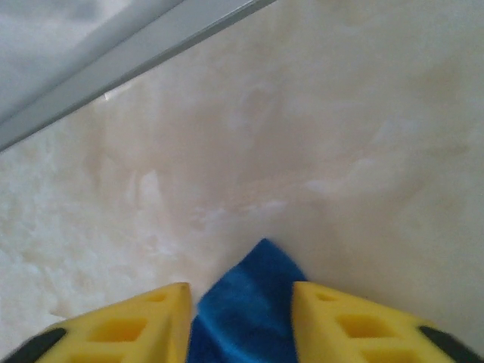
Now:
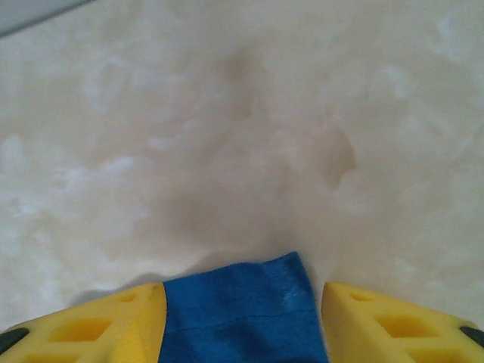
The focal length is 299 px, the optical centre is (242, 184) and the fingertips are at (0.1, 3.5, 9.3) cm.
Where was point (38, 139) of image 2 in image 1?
[176, 174]
